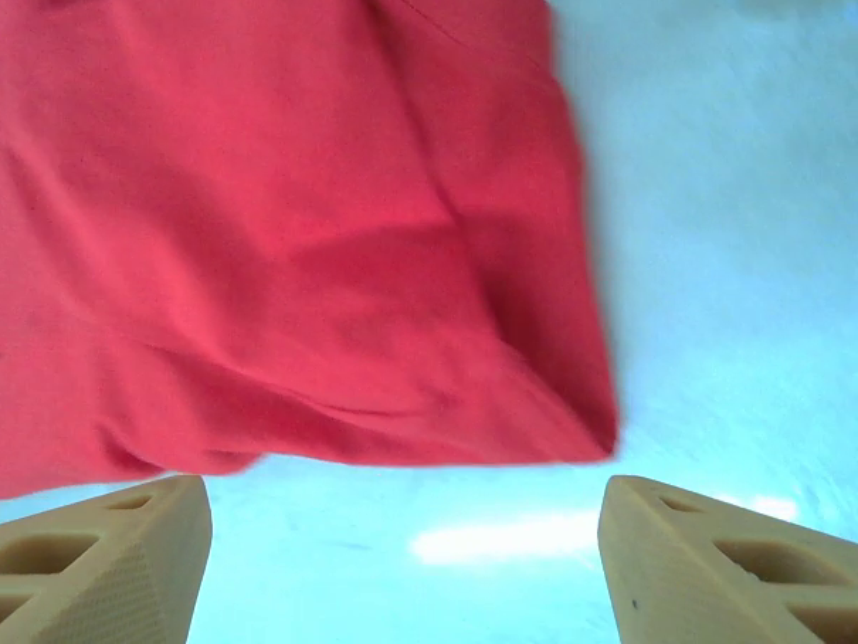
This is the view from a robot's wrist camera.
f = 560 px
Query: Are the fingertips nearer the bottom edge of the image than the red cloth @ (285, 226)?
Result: Yep.
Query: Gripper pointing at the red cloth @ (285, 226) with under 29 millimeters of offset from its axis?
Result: Nope.
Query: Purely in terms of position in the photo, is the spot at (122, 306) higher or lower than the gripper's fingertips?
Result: Higher.
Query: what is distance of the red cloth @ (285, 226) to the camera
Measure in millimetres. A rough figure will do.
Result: Approx. 195 millimeters.
